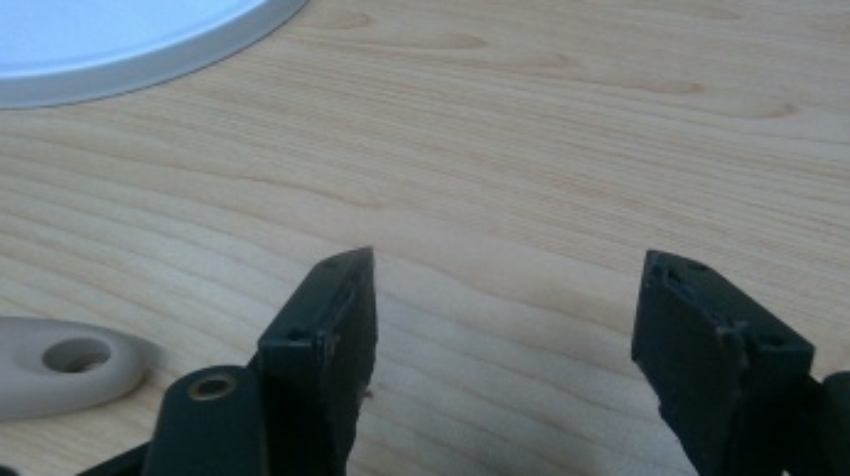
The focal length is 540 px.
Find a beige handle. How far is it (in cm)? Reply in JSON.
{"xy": [18, 366], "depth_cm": 11.5}
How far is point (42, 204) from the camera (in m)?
0.164
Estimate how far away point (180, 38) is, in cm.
19.5
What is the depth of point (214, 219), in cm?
16.1
